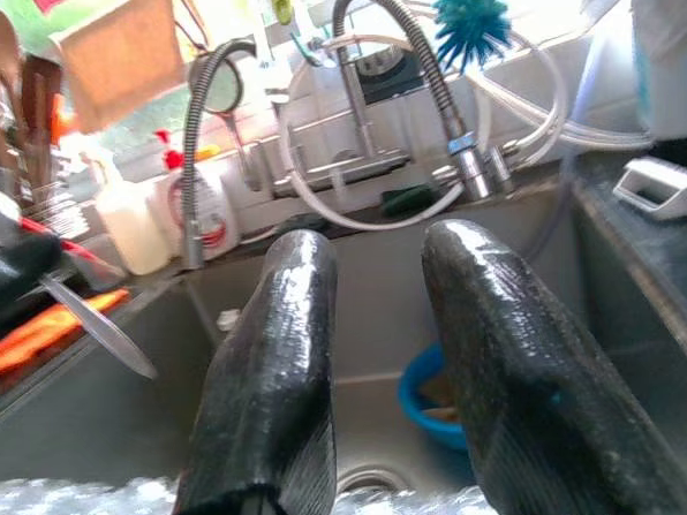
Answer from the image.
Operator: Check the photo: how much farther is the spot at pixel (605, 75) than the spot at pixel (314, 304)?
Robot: It's 0.384 m farther away.
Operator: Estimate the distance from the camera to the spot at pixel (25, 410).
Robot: 0.433 m, roughly.
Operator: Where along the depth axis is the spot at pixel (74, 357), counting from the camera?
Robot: Roughly 0.489 m from the viewpoint.
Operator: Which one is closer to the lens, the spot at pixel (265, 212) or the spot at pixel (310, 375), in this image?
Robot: It's the spot at pixel (310, 375).
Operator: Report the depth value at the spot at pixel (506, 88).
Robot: Maybe 0.497 m.
